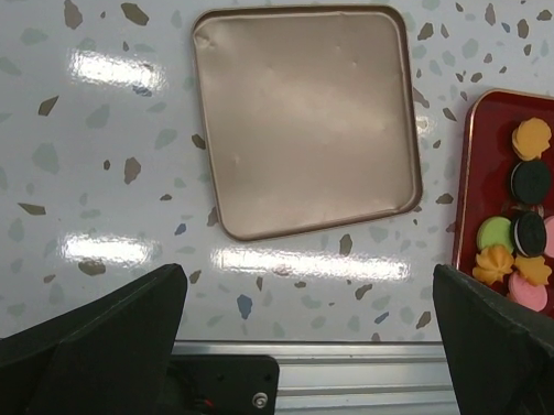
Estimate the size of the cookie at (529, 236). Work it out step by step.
True size ≈ 4.5 cm
Edge pixels: (529, 211), (529, 257)
Size in the image = 257 - 211 = 46 px
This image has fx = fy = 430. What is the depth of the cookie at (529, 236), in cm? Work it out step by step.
Depth = focal length × true size / size in the image = 430 × 4.5 / 46 = 42.1 cm
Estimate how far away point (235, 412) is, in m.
0.37
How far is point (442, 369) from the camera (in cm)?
43.1
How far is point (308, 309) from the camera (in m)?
0.38
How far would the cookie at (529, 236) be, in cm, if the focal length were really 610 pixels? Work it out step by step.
Depth = focal length × true size / size in the image = 610 × 4.5 / 46 = 59.7 cm
